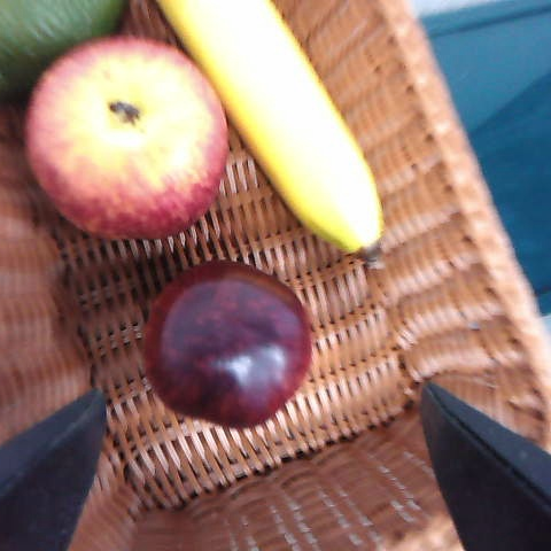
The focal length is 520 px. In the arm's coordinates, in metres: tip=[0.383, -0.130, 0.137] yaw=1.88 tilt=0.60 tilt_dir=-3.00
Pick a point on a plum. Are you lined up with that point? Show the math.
Plum: pixel (229, 342)
Spot straight below the gripper: (252, 401)
Error right in the image ~ -0.008 m
Error up in the image ~ 0.018 m
Image right, in the arm's axes = (cos(yaw), sin(yaw)) = (cos(1.88), sin(1.88)) = (-0.304, 0.953)
Image up, in the arm's axes = (-sin(yaw), cos(yaw)) = (-0.953, -0.304)
Move = error right * image right + error up * image up = -0.008 * (-0.304, 0.953) + 0.018 * (-0.953, -0.304) = (-0.015, -0.013) m
New position = tip + move = (0.383, -0.130) + (-0.015, -0.013) = (0.368, -0.143) m
Length of the move = sqrt((-0.015)**2 + (-0.013)**2) = 0.01985 m
Lined up (within 0.02 m)? 0.01985 < 0.02, so yes
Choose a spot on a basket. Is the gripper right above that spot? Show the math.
Basket: pixel (464, 299)
Spot straight below the gripper: (252, 401)
Error right in the image ~ 0.084 m
Error up in the image ~ 0.038 m
Image right, in the arm's axes = (cos(yaw), sin(yaw)) = (cos(1.88), sin(1.88)) = (-0.304, 0.953)
Image up, in the arm's axes = (-sin(yaw), cos(yaw)) = (-0.953, -0.304)
Move = error right * image right + error up * image up = 0.084 * (-0.304, 0.953) + 0.038 * (-0.953, -0.304) = (-0.062, 0.069) m
New position = tip + move = (0.383, -0.130) + (-0.062, 0.069) = (0.321, -0.061) m
Length of the move = sqrt((-0.062)**2 + 0.069**2) = 0.093 m
Lined up (within 0.02 m)? 0.093 >= 0.02, so no
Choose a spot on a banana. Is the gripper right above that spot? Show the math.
Banana: pixel (274, 109)
Spot straight below the gripper: (252, 401)
Error right in the image ~ 0.009 m
Error up in the image ~ 0.110 m
Image right, in the arm's axes = (cos(yaw), sin(yaw)) = (cos(1.88), sin(1.88)) = (-0.304, 0.953)
Image up, in the arm's axes = (-sin(yaw), cos(yaw)) = (-0.953, -0.304)
Move = error right * image right + error up * image up = 0.009 * (-0.304, 0.953) + 0.110 * (-0.953, -0.304) = (-0.108, -0.025) m
New position = tip + move = (0.383, -0.130) + (-0.108, -0.025) = (0.275, -0.155) m
Length of the move = sqrt((-0.108)**2 + (-0.025)**2) = 0.111 m
Lined up (within 0.02 m)? 0.111 >= 0.02, so no
